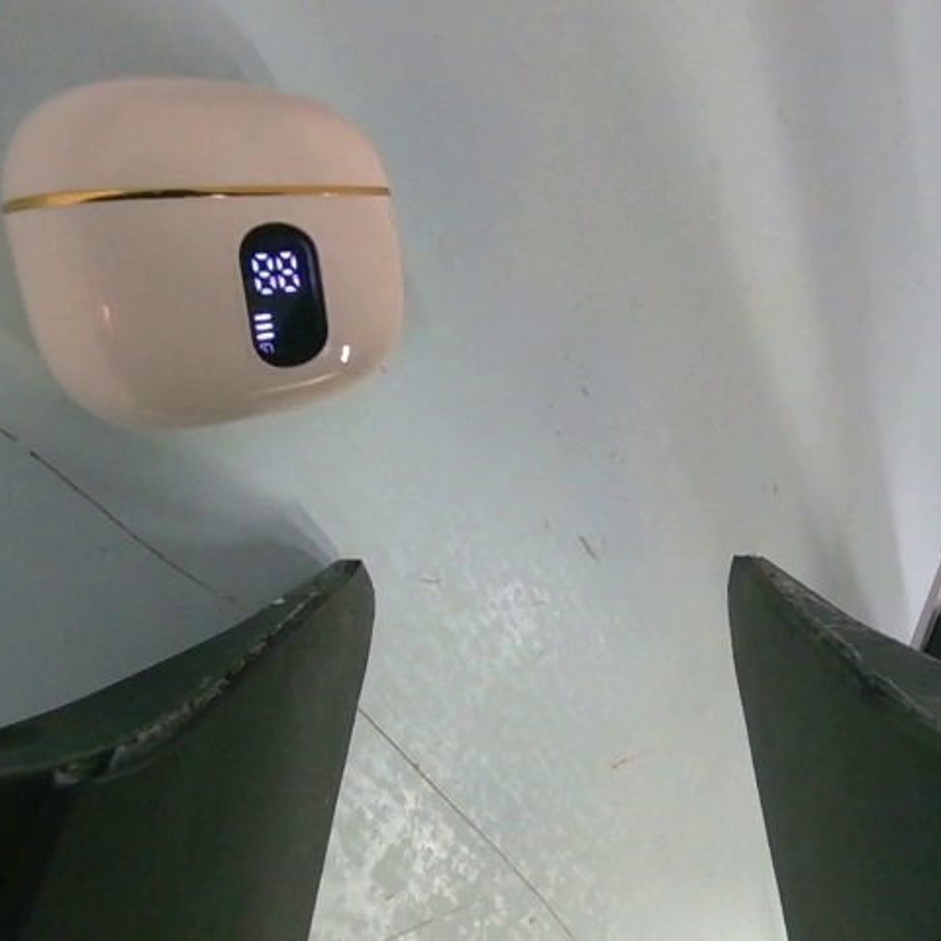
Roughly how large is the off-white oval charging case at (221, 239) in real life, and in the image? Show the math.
Real size ≈ 4.9 cm
Endpoints: (21, 280), (390, 206)
Size in pixels = √((390 - 21)² + (280 - 206)²) = 376 px
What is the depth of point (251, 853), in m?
0.096
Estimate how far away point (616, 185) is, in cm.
20.3
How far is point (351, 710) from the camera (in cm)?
14.1
